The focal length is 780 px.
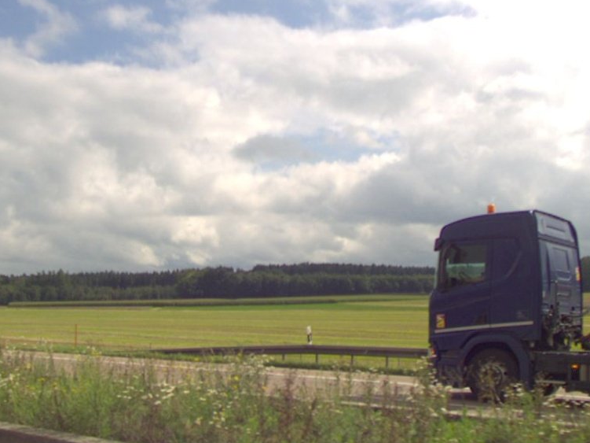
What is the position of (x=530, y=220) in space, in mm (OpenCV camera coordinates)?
(4163, 13, 14456)

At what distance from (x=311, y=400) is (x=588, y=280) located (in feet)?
16.6

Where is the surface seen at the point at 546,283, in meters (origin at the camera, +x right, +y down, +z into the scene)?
(4.36, 1.08, 14.12)

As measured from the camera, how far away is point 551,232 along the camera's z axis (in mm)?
14123

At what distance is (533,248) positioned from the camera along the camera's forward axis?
14.2 m

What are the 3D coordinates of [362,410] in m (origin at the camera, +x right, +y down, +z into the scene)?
(1.08, 2.96, 12.57)

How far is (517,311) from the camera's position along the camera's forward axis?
14.2m

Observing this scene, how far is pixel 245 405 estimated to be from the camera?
12.9m

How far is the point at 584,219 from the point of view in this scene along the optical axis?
1381cm

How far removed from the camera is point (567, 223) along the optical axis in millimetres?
13956

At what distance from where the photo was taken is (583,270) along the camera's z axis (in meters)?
13.7

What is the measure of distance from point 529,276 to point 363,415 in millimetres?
4275

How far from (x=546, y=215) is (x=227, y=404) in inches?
253

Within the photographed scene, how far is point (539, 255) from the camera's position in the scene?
14099 millimetres

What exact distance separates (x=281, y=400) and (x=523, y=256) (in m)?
4.95

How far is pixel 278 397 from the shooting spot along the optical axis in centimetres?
1453
